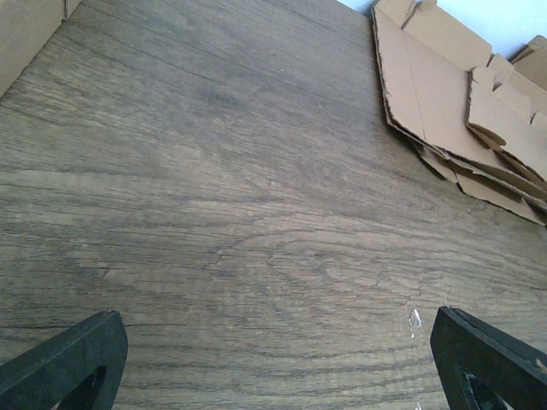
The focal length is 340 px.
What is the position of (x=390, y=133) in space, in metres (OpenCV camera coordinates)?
(0.124, -0.081, 0.366)

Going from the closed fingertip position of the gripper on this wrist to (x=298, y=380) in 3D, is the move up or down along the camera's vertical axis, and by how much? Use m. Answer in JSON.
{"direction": "down", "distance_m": 0.063}

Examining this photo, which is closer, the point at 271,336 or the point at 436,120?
the point at 271,336

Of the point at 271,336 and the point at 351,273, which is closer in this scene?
the point at 271,336

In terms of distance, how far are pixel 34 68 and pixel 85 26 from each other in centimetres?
5.7

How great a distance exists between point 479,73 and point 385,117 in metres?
0.301

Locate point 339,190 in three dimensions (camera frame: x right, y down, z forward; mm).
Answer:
(53, -14, 281)

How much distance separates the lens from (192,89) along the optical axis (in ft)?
0.840

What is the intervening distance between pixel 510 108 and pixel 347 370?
560 millimetres

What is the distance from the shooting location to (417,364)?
0.766 feet

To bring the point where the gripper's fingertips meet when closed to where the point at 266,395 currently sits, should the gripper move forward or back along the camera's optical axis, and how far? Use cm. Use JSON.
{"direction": "forward", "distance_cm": 8.1}

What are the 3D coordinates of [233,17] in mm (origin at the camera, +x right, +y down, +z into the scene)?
(-43, -189, 329)

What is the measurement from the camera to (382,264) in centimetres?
26.4

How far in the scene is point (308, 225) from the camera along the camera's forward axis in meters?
0.246

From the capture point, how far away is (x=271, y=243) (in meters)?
0.223

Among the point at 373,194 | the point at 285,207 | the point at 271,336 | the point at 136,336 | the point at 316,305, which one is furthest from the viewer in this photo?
the point at 373,194

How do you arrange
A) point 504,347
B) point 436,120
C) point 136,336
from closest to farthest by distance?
point 504,347 < point 136,336 < point 436,120

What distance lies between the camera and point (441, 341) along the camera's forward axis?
9.1 centimetres

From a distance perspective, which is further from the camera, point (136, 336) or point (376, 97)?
point (376, 97)

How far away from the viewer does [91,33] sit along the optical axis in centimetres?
23.4

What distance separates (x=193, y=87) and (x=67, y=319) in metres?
0.181

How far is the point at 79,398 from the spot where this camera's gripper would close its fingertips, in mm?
52

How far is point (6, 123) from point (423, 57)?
52.3 cm

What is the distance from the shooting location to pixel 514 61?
2.005 feet

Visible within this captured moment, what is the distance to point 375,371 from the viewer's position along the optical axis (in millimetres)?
215

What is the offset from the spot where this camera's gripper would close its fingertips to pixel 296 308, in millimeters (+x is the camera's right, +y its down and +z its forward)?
(11, 28, 114)

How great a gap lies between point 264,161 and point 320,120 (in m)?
0.092
